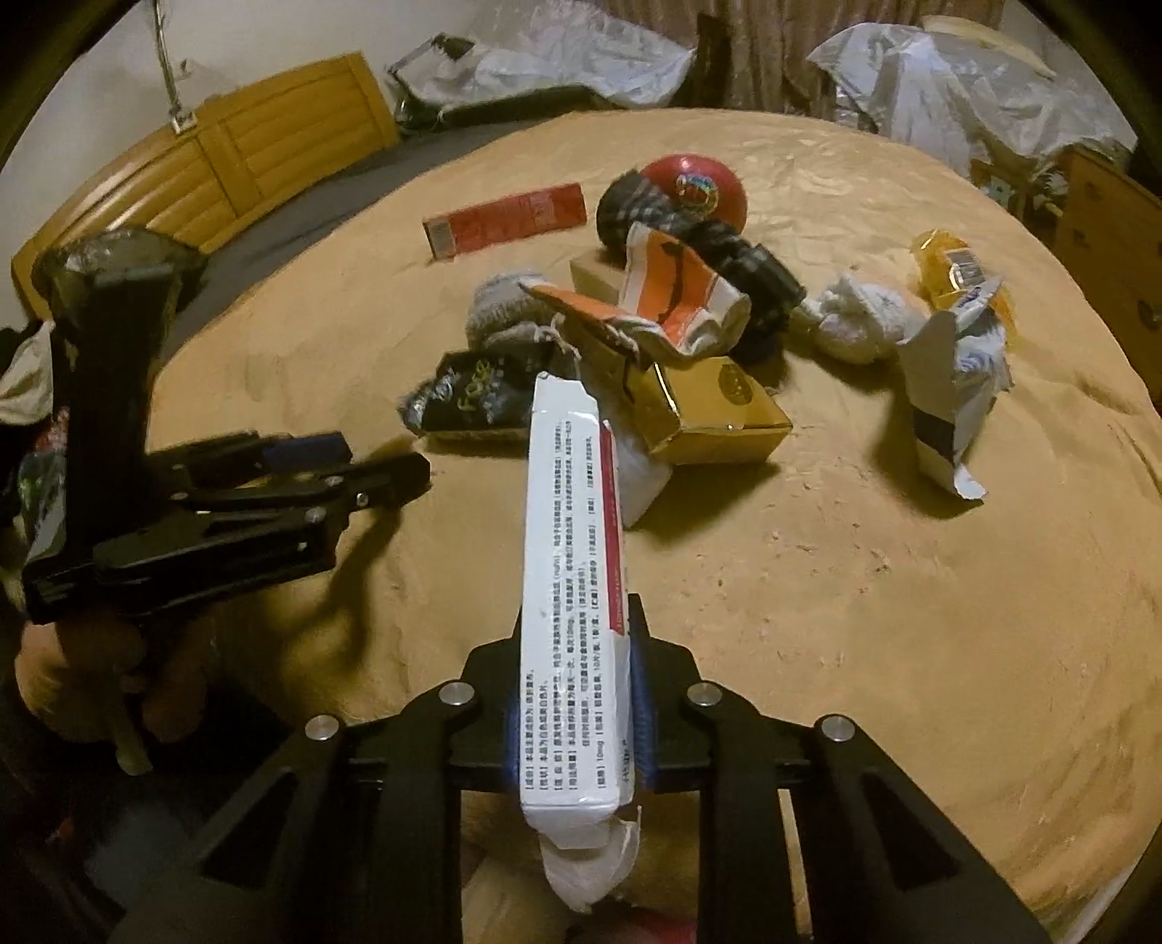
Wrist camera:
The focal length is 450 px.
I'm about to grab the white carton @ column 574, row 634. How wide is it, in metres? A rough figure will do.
0.02 metres

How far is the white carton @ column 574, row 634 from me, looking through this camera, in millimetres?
84 millimetres

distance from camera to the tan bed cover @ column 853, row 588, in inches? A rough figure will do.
5 inches

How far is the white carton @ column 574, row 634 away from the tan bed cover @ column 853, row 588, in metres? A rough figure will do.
0.10 metres

